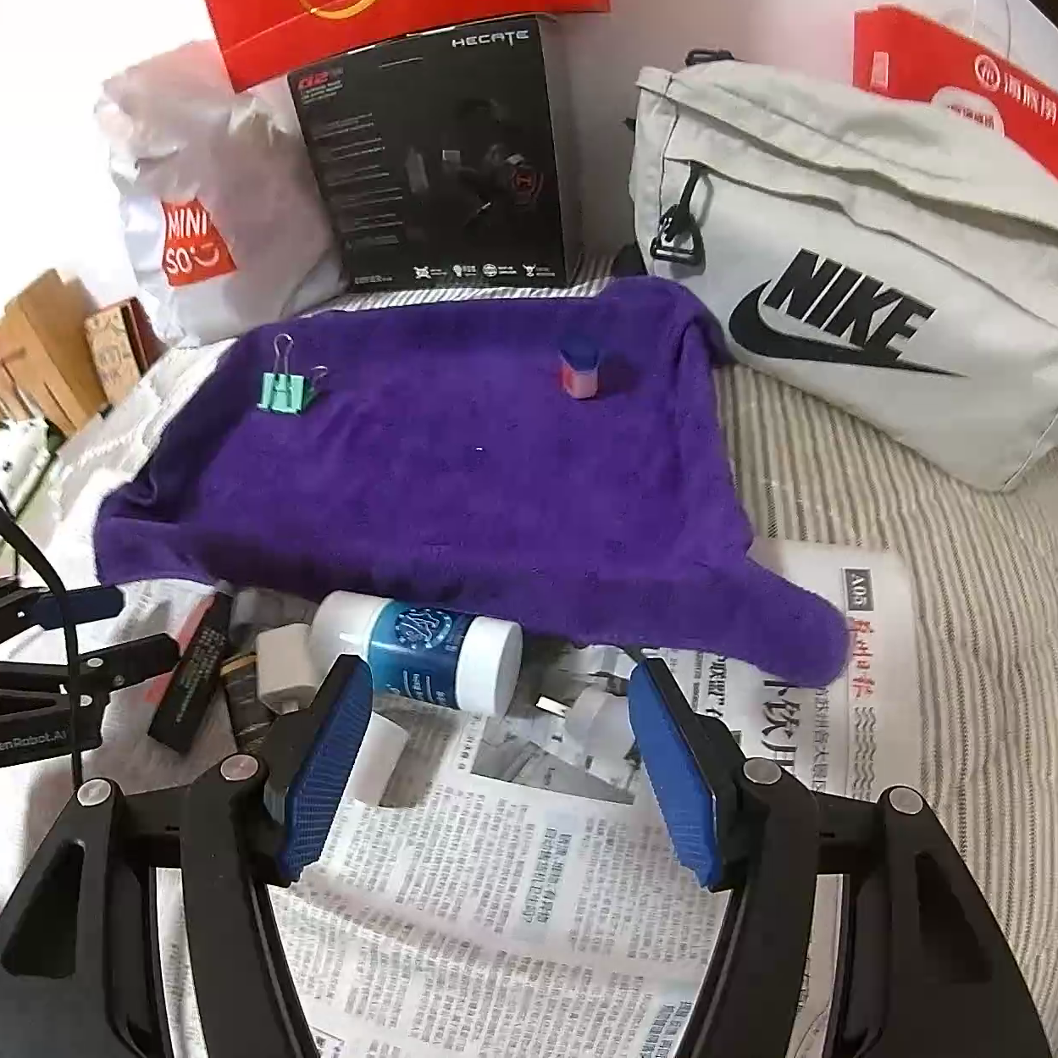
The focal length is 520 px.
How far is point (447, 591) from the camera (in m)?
0.20
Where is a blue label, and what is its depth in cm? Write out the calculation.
Position in the image: (417, 643)
Edges: (409, 696), (425, 607)
Apparent size = √((425 − 409)² + (696 − 607)²) = 90 px
Actual size ≈ 3.3 cm
Depth = focal length × actual size ÷ apparent size = 520 × 3.3 ÷ 90 = 19.1 cm
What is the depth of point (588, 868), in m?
0.15
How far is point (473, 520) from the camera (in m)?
0.25
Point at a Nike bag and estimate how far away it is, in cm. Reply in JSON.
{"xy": [878, 252], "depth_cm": 18.9}
